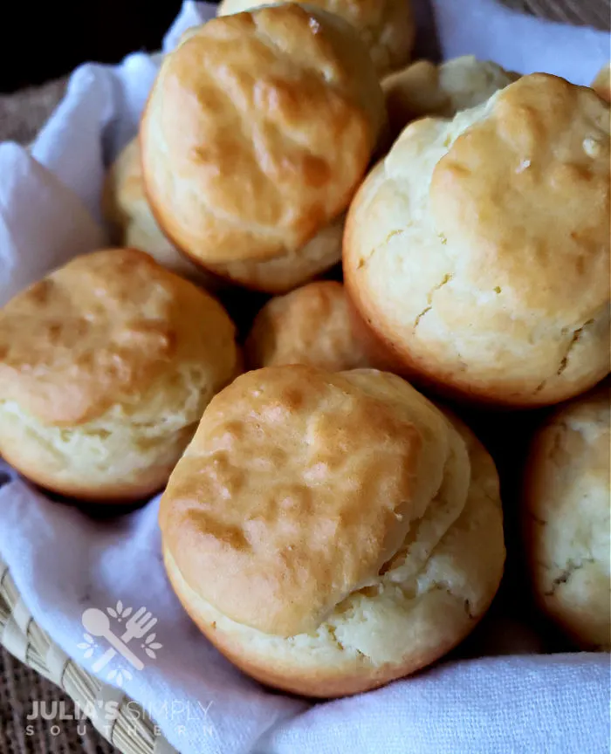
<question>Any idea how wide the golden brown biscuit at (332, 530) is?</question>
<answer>6.5 cm</answer>
